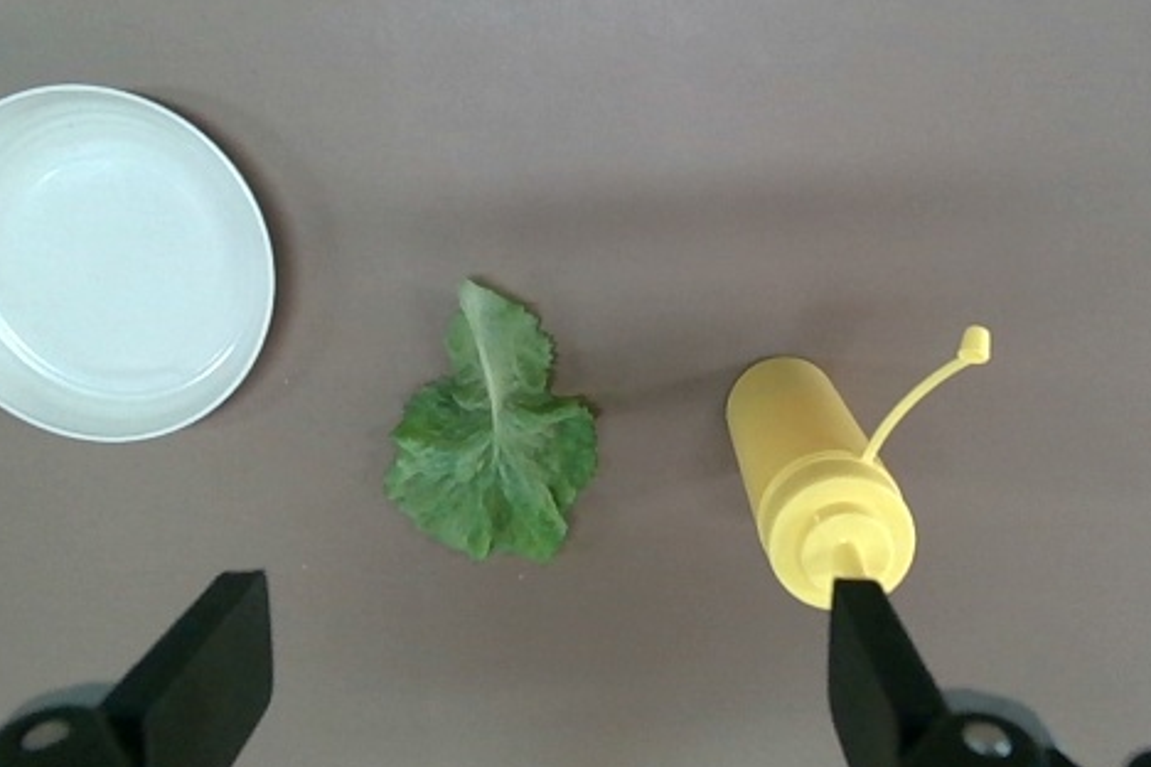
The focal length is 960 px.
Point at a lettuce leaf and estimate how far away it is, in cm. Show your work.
Pixel: (490, 460)
Endpoints: (450, 546), (550, 334)
Apparent size = sqrt((550 - 450)^2 + (546 - 334)^2) = 234 px
Actual size: about 14.0 cm
Depth = focal length * actual size / apparent size = 960 * 14.0 / 234 = 57.4 cm
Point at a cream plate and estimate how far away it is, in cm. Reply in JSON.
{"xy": [89, 264], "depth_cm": 53.3}
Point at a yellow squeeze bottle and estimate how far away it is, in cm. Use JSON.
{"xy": [815, 497], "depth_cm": 39.0}
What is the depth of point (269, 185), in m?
0.530
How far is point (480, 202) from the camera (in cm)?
53.1
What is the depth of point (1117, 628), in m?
0.579
